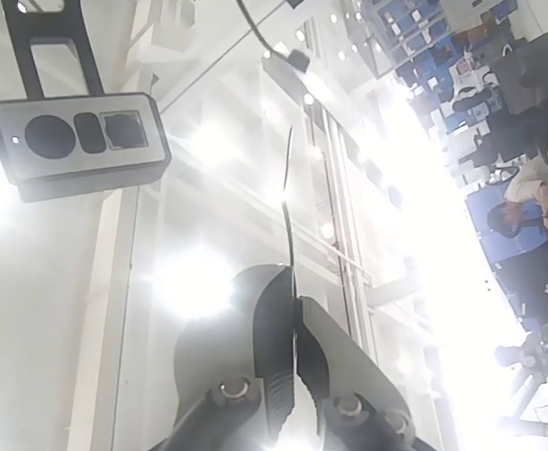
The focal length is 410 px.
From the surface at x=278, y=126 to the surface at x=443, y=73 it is 2.63 m.
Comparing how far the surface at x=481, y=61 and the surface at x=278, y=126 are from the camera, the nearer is the surface at x=481, y=61.
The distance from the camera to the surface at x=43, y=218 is 4.33 m.
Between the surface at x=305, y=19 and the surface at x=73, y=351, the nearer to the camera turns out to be the surface at x=73, y=351.
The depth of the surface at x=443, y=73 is 5.88 m.
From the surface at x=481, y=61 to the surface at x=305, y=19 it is 2.54 m.
